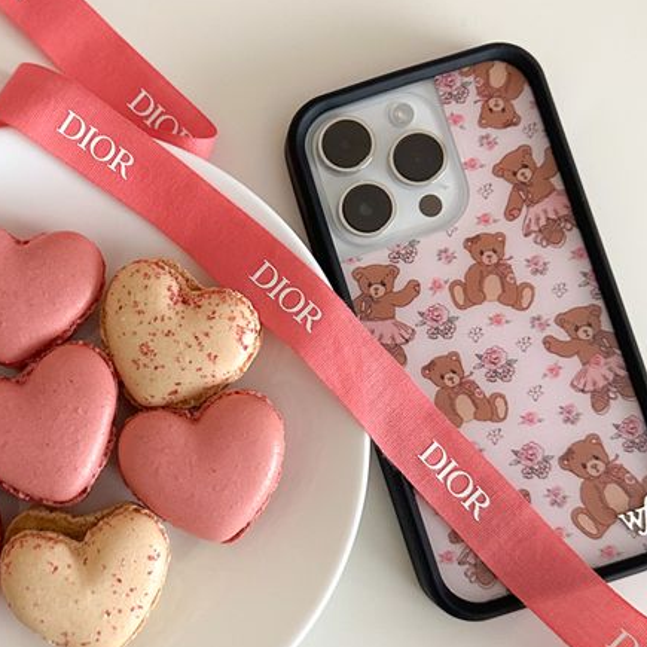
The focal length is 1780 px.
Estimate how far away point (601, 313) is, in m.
0.52
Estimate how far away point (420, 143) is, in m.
0.52
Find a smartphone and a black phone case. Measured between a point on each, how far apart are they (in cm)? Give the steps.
Smartphone: at (493, 307), depth ≈ 51.6 cm
Black phone case: at (603, 293), depth ≈ 51.7 cm
Offset in the image plane ≈ 3.2 cm
Depth offset = 51.7 − 51.6 = 0.1 cm
Straight-line distance = √(offset in the image plane² + depth offset²) = √(3.2² + 0.1²) = 3.2 cm
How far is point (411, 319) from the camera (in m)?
0.51
